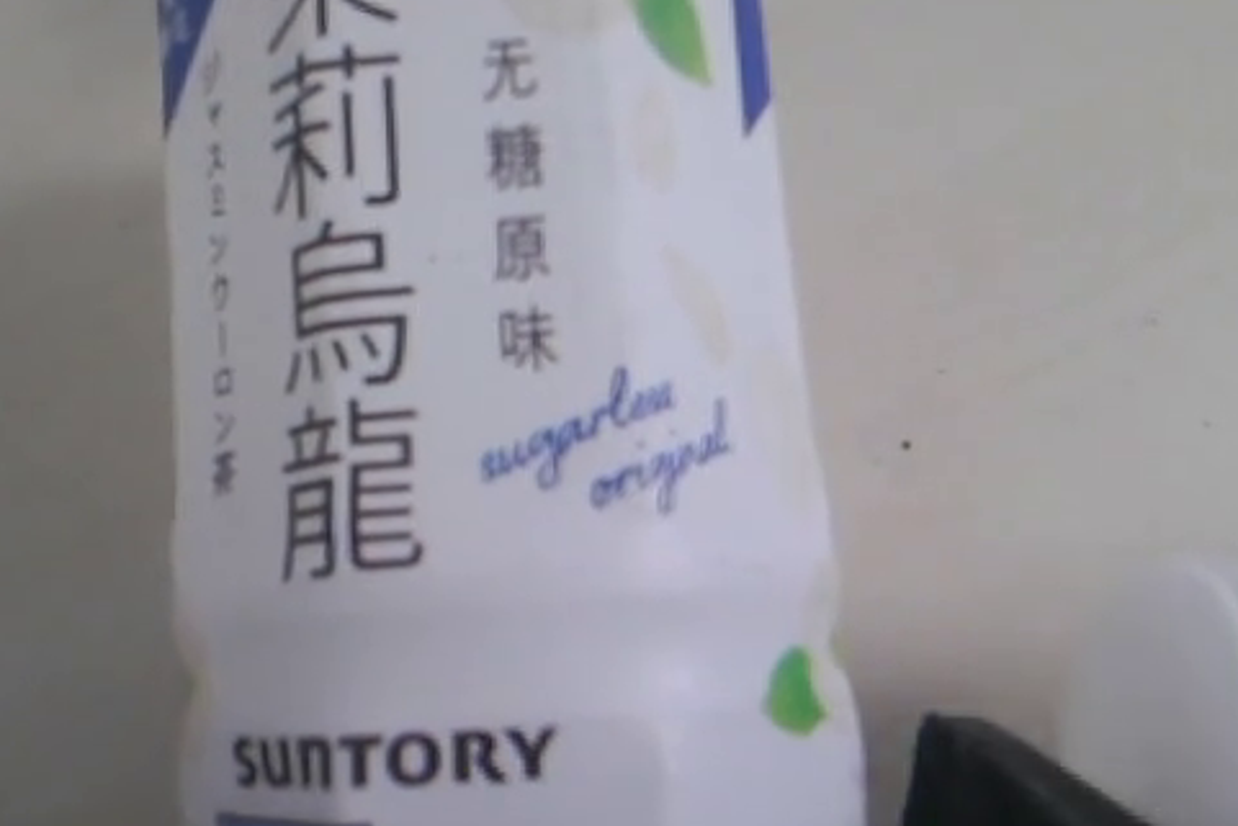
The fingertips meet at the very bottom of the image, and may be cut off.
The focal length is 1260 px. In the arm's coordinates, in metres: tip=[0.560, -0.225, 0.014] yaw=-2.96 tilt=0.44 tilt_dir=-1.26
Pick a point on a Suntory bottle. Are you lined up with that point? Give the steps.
Suntory bottle: pixel (495, 546)
Spot straight below the gripper: (454, 799)
Offset right in the image ≈ 0.004 m
Offset up in the image ≈ 0.024 m
Image right, in the arm's axes = (cos(yaw), sin(yaw)) = (cos(-2.96), sin(-2.96)) = (-0.984, -0.181)
Image up, in the arm's axes = (-sin(yaw), cos(yaw)) = (0.181, -0.984)
Move = offset right × image right + offset up × image up = 0.004 × (-0.984, -0.181) + 0.024 × (0.181, -0.984) = (0.000, -0.024) m
Goal = tip + move = (0.560, -0.225) + (0.000, -0.024) = (0.560, -0.249) m
Distance to move = √(0.000² + (-0.024)²) = 0.024 m
Lined up (within 0.02 m)? 0.024 ≥ 0.02, so no
